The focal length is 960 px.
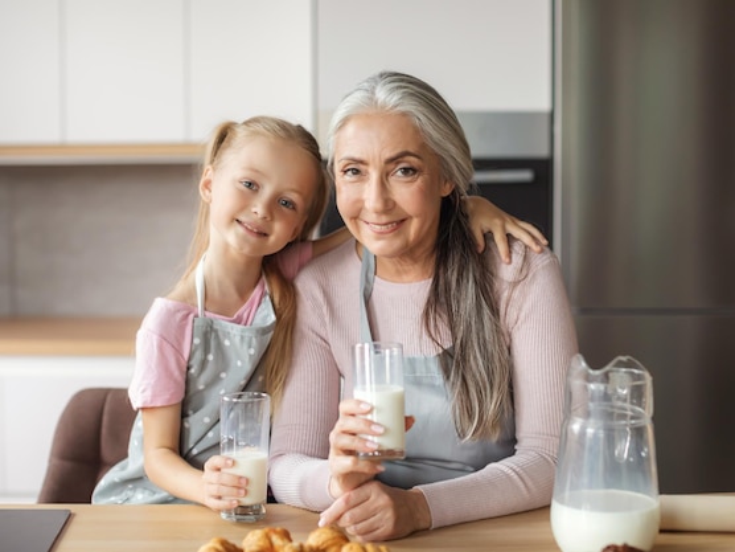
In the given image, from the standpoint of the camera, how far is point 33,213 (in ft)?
11.6

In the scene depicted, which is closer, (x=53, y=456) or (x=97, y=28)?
(x=53, y=456)

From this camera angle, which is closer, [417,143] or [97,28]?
[417,143]

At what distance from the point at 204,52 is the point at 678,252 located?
1.58 m

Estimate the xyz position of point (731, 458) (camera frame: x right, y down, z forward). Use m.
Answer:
(1.03, 0.52, 2.74)

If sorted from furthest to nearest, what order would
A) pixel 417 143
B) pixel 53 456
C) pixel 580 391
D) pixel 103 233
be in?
pixel 103 233
pixel 53 456
pixel 417 143
pixel 580 391

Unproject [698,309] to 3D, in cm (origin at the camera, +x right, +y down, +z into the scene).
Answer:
(94, 9, 274)

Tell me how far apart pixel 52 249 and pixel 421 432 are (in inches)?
94.0

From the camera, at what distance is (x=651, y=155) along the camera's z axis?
272cm

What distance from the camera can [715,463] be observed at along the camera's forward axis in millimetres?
2739

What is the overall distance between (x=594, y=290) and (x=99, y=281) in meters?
1.84

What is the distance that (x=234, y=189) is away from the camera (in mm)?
1688

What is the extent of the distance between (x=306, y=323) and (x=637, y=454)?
718mm

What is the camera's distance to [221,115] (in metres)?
3.08

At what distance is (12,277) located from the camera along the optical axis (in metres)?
3.56

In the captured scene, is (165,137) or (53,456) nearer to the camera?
(53,456)

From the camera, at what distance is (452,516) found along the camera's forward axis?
4.27 ft

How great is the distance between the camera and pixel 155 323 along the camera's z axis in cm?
162

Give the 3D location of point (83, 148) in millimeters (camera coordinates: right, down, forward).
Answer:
(-922, -413, 3111)

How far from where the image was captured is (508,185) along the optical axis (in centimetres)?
280

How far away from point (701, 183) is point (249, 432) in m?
1.86

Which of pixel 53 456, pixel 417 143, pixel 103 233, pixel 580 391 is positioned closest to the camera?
pixel 580 391

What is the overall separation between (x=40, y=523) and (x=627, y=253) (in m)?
1.91
